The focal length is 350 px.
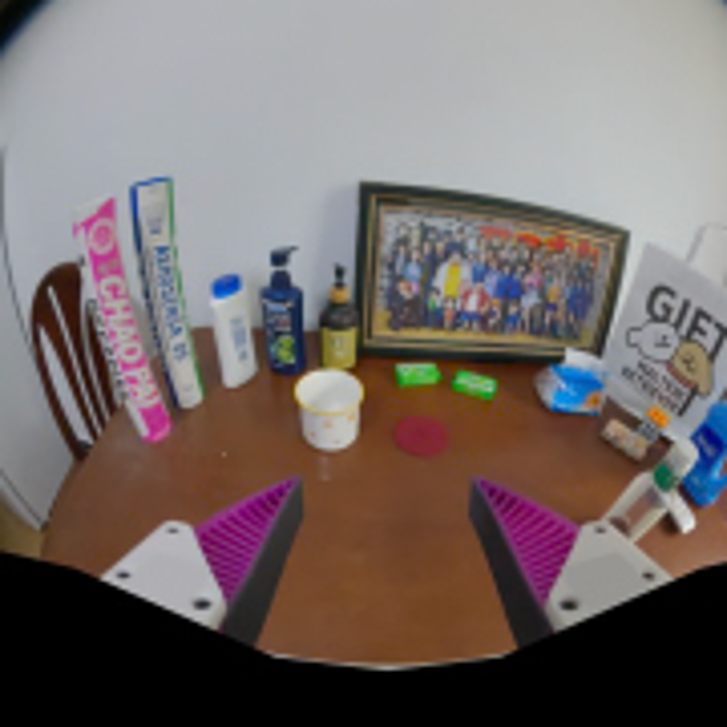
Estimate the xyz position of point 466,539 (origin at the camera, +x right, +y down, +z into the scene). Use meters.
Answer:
(0.129, 0.230, 0.404)

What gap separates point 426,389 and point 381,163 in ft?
1.467

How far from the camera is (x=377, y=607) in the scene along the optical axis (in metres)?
0.327

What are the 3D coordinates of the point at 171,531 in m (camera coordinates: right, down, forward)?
(-0.062, 0.053, 0.090)

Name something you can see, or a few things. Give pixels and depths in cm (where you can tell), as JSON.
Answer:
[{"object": "framed group photograph", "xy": [494, 272], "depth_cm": 65.5}, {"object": "small white cup", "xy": [329, 409]}, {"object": "yellow label", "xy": [337, 349], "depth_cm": 63.7}, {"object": "tall white tube", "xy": [167, 288], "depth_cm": 44.4}, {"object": "pink tube", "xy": [119, 317], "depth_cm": 37.7}, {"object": "round wooden worktop", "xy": [381, 486], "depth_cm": 47.4}]

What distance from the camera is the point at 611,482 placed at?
0.460m

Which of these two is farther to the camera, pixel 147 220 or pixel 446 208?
pixel 446 208

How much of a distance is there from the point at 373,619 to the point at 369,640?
0.027 m

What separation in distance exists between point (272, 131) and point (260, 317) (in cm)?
41.6

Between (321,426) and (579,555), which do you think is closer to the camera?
(579,555)

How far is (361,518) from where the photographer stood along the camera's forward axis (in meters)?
0.430

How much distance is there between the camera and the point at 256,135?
565 mm

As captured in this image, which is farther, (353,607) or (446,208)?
(446,208)

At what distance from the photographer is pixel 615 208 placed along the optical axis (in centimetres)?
62.0

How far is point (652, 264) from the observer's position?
0.486m

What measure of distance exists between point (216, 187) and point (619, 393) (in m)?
0.966

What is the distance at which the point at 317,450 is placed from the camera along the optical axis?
0.521m

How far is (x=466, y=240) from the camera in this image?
2.076 feet
